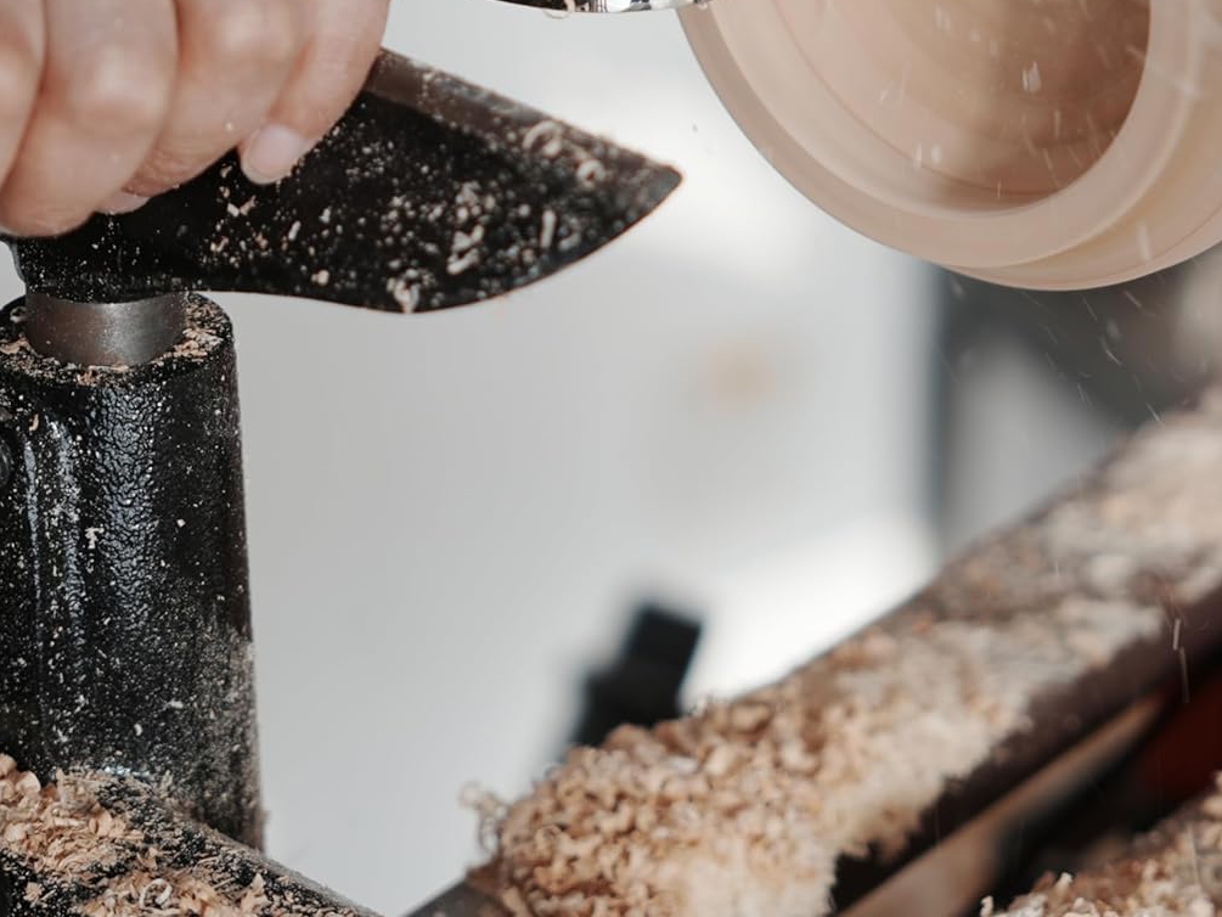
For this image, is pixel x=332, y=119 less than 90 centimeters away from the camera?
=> Yep.
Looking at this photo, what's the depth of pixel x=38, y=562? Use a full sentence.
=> The estimated depth of pixel x=38, y=562 from the camera is 58.2 centimeters.
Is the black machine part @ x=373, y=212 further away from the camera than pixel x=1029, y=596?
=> Nope.
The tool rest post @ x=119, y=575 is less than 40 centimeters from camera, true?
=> Nope.
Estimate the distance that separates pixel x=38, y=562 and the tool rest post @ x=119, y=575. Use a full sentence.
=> The actual distance between pixel x=38, y=562 and the tool rest post @ x=119, y=575 is close to 1.7 centimeters.
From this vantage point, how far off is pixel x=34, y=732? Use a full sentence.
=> Pixel x=34, y=732 appears at a camera distance of 59.6 centimeters.
